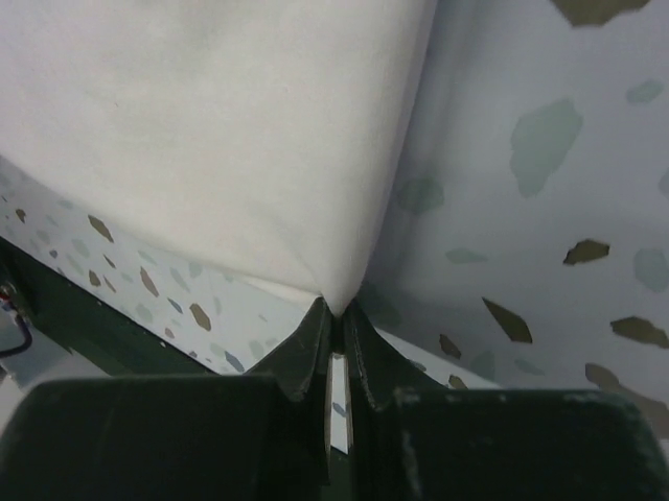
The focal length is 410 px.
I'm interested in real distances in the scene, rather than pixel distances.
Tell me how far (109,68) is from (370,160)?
4.01 inches

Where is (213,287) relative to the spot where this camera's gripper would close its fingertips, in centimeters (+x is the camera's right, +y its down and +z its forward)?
(-6.1, -0.3, 4.8)

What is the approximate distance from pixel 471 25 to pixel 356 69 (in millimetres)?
25

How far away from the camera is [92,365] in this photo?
392mm

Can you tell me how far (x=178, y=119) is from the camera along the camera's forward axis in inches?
5.25

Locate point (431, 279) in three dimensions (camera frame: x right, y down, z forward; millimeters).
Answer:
(27, 7, 125)

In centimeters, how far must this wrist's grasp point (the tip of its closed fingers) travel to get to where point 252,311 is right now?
5.8

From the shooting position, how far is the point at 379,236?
0.416 feet

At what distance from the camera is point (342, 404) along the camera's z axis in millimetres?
193

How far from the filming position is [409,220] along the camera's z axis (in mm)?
118

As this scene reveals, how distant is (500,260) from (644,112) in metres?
0.046

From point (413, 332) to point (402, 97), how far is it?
79mm

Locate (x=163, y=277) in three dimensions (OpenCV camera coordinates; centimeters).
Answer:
(-9.7, 1.1, 22.1)

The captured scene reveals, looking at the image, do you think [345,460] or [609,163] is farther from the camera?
[345,460]

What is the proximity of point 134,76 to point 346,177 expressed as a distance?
8.3 centimetres

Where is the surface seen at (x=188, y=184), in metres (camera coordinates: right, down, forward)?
(-0.055, -0.026, 0.146)

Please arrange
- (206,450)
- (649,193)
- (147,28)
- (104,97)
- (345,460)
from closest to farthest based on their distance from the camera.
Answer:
1. (206,450)
2. (649,193)
3. (147,28)
4. (104,97)
5. (345,460)

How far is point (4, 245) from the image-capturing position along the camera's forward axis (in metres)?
0.341

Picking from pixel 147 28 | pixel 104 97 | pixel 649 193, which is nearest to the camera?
pixel 649 193

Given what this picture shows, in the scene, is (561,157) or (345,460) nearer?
(561,157)

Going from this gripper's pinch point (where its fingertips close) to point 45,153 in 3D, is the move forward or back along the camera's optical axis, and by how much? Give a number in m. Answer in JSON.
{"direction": "forward", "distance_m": 0.030}

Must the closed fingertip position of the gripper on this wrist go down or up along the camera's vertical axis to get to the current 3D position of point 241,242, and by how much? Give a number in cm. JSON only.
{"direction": "up", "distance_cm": 2.3}

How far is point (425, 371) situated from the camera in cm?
14.9

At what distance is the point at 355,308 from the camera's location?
12.7 centimetres

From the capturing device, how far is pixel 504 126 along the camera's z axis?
0.091 metres
